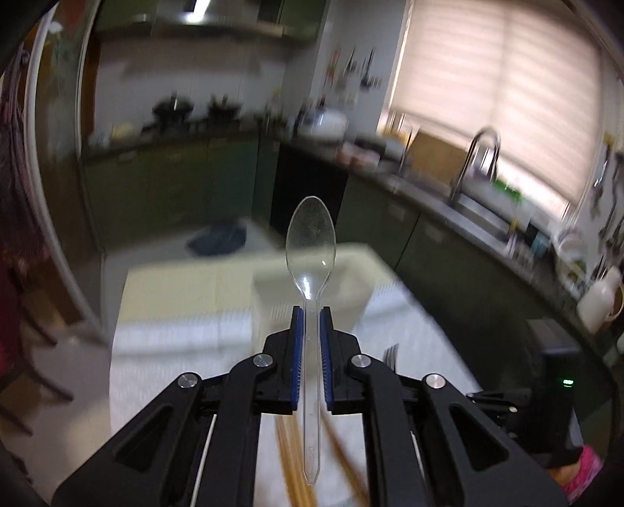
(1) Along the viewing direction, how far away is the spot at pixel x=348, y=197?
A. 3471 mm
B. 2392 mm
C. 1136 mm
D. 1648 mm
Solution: C
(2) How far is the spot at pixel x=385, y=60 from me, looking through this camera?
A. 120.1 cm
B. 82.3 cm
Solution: A
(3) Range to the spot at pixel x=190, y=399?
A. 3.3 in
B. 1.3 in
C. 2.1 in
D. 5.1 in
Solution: C
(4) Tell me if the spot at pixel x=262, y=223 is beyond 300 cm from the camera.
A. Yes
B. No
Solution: B
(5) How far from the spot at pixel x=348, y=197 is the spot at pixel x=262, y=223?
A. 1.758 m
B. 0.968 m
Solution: B
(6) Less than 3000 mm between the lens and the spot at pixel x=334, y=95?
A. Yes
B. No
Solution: A
